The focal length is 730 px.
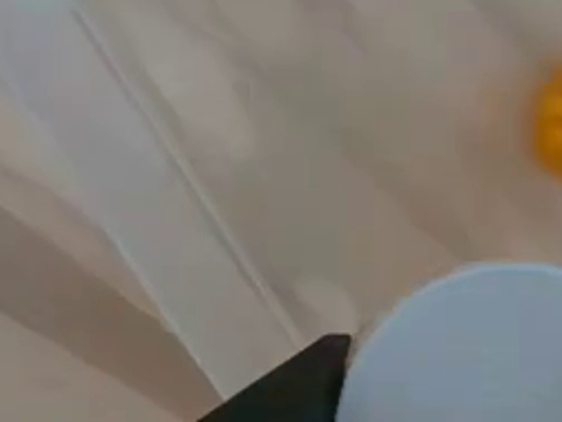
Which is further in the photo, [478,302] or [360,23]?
[360,23]

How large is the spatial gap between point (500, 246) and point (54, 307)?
0.114m

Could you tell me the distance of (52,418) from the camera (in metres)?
0.198

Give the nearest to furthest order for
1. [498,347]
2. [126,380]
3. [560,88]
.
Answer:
[498,347] → [560,88] → [126,380]

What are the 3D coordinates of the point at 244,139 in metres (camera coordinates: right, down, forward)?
(-0.008, -0.018, 0.188)

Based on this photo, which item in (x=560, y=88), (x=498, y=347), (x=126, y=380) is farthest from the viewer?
(x=126, y=380)

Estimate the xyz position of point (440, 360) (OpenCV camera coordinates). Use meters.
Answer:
(0.019, 0.018, 0.085)

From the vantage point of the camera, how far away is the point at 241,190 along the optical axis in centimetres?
18.9

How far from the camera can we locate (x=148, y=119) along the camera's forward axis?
0.618 feet

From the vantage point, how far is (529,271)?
3.34 inches

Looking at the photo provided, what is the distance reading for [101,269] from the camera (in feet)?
0.634

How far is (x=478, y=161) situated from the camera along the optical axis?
0.186 m

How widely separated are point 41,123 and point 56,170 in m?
0.012

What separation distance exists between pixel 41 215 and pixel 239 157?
0.163 ft

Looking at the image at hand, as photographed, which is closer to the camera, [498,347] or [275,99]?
[498,347]

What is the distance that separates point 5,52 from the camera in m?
0.189

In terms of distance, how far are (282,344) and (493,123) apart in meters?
0.081

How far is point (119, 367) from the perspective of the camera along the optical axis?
0.196m

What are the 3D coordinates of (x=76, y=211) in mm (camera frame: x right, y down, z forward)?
(-48, 0, 192)

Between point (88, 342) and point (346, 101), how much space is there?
8.9 cm

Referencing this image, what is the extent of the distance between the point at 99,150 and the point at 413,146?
0.077 meters

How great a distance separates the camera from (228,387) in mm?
195
